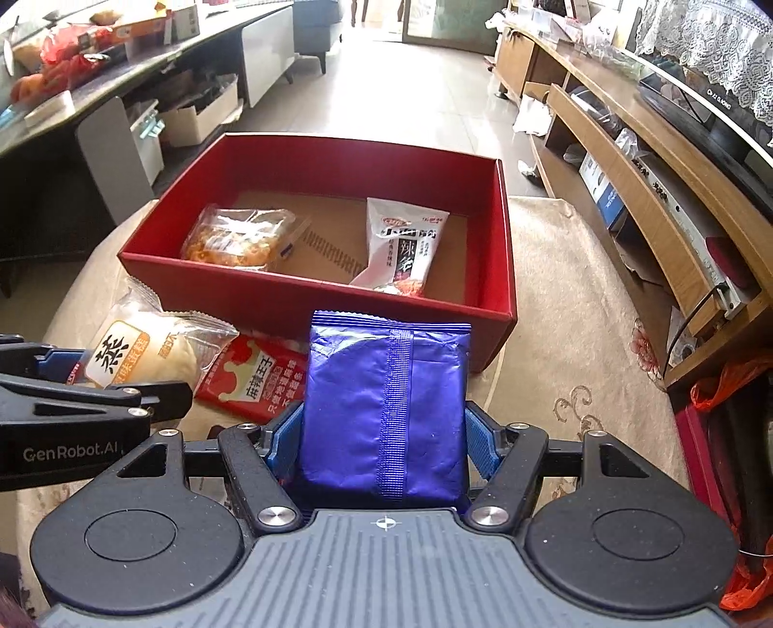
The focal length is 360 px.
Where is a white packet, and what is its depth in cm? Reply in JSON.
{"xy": [404, 234], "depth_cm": 27.6}
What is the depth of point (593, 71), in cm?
55.7
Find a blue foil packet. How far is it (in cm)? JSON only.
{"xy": [382, 437], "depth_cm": 12.0}
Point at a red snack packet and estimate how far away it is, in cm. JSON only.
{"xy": [256, 378], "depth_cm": 23.1}
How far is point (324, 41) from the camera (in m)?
1.207
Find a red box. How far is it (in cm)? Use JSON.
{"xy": [245, 168], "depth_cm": 33.3}
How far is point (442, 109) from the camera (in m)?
1.169
